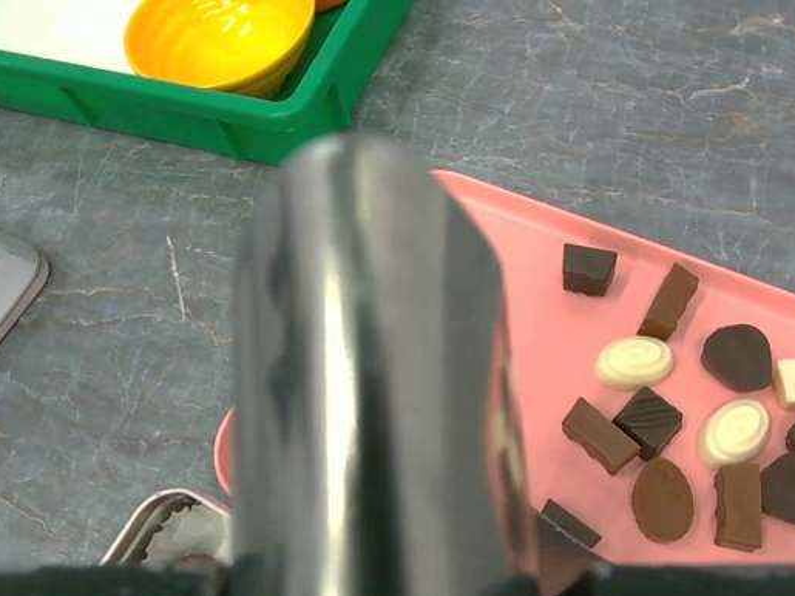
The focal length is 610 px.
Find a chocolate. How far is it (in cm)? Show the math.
Location: (661, 496)
Edge pixels: (663, 459), (663, 542)
Size in the image = 542 - 459 = 83 px
Real size ≈ 3.6 cm
Distance from the camera = focal length × real size / size in the image = 610 × 3.6 / 83 = 26.5 cm
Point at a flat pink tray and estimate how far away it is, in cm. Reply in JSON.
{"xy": [554, 348], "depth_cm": 31.3}
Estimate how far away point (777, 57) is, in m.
0.380
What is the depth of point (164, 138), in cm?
40.7
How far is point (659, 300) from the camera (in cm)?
30.0
